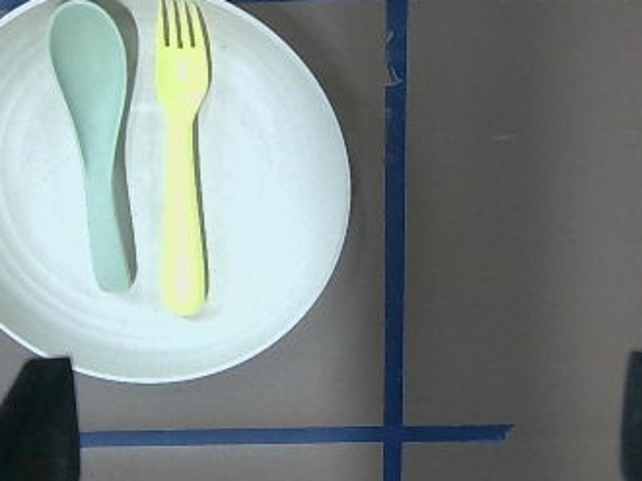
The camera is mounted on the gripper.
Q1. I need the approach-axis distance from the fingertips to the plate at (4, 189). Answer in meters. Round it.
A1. about 0.29 m

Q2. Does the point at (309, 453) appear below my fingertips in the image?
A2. yes

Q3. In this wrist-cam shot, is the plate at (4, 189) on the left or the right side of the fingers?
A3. left

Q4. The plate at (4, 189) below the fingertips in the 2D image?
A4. no

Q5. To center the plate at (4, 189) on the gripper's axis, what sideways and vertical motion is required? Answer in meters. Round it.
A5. left by 0.15 m / down by 0.04 m

